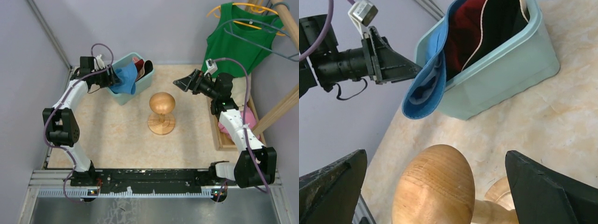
Along the approach vector, what's the offset from the TCP to the dark red hat seen at 463,29?
(A) 7.2 in
(B) 11.2 in
B
In the photo, does the dark red hat seen at 463,29 appear to the left of the hand?
(A) No
(B) Yes
A
